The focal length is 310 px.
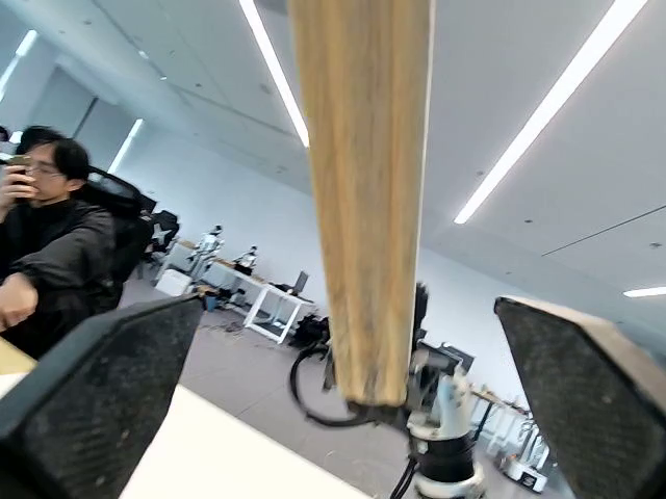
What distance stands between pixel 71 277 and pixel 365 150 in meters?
1.063

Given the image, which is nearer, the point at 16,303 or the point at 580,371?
the point at 580,371

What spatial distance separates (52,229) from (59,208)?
0.229 feet

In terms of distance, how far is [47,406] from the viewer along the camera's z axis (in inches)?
1.71

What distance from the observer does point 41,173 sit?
0.937 m

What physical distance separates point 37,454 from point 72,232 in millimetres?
1195

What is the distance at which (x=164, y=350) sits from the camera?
7.1cm

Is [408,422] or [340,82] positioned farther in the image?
[408,422]

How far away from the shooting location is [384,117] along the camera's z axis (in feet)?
0.260

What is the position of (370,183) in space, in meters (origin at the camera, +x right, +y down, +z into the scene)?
(0.008, -0.025, 0.088)

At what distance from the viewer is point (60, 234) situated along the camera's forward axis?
0.974 meters

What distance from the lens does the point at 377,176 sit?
0.285 feet

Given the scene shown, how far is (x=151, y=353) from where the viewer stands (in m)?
0.066

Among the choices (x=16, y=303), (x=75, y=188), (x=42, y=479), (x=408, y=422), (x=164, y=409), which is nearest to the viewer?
(x=42, y=479)

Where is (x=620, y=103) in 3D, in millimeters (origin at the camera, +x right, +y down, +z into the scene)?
(1468, -897, 1640)

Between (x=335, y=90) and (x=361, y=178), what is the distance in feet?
0.072

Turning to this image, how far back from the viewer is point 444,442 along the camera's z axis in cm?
33.4

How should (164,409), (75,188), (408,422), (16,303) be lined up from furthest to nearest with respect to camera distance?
(75,188), (16,303), (408,422), (164,409)

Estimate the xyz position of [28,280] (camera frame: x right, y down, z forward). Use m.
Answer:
(-0.768, 0.017, 0.766)

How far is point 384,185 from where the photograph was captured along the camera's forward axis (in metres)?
0.088

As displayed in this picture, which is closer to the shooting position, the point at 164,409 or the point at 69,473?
the point at 69,473

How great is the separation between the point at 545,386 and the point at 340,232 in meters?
0.064

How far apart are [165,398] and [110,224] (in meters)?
1.239
